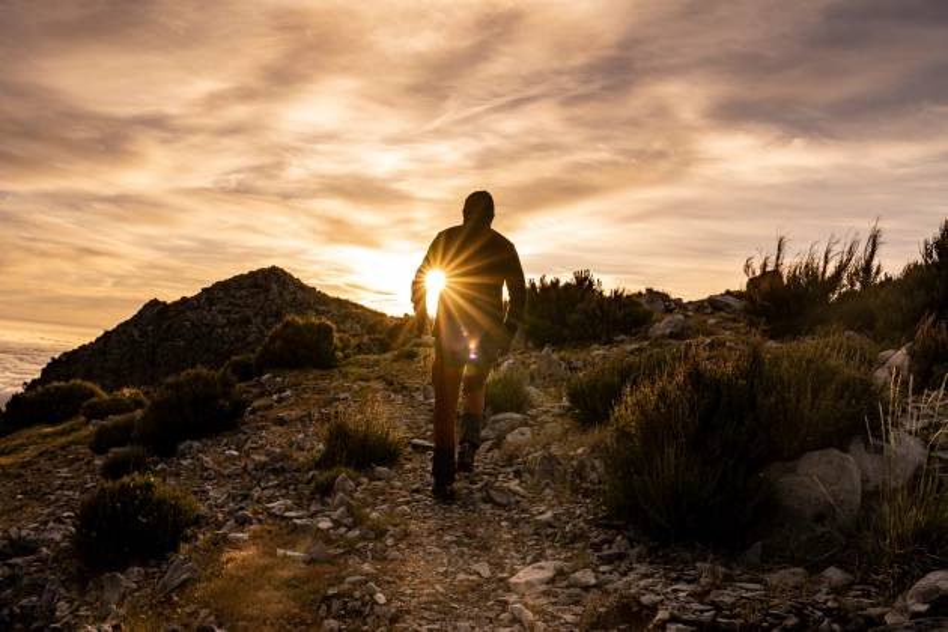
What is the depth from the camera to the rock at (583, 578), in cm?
467.6
